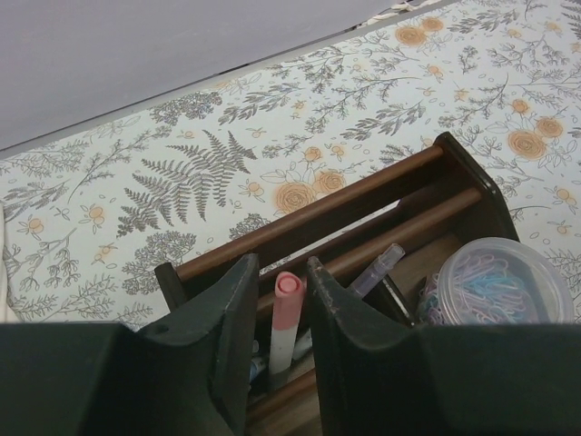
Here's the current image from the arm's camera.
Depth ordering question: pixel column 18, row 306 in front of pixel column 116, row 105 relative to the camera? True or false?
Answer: true
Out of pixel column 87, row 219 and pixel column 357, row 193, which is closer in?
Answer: pixel column 357, row 193
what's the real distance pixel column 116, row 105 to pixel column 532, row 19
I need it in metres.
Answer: 0.558 m
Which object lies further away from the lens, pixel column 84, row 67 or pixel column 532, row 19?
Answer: pixel column 532, row 19
